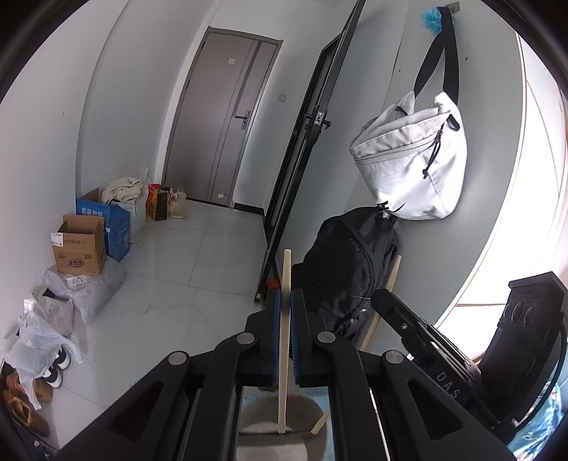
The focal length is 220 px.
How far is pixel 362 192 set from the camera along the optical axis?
68.8 cm

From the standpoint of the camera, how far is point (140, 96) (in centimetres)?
109.6

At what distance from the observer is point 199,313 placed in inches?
39.01

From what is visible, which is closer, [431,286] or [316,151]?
[431,286]

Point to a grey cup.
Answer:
[262, 415]

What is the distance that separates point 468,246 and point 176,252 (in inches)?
59.21

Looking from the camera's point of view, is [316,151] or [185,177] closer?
[316,151]

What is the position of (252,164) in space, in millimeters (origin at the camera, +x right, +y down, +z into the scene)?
(-340, -848, 2254)

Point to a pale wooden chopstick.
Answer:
(284, 340)

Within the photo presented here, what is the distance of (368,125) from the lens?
0.40m

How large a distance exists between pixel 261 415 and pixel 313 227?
912mm

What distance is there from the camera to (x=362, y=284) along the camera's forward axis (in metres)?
0.43

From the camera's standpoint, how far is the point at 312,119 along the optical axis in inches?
31.31

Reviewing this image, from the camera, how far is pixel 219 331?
3.091 ft

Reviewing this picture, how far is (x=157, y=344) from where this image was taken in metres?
0.74

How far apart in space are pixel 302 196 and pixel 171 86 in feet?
5.86

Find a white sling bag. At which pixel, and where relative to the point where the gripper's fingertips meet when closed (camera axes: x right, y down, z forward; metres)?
(411, 159), offset (0.206, -0.168, 0.160)

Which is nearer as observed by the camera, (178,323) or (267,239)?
(178,323)

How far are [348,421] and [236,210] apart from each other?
2478 millimetres

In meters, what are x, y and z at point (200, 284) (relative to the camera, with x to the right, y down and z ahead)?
(-0.477, 0.241, 1.184)

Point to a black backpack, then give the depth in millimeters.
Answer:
(348,262), 461 millimeters

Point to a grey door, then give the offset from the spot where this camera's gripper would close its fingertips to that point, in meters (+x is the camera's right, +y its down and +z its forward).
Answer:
[220, 124], offset (-0.660, -1.277, 1.862)
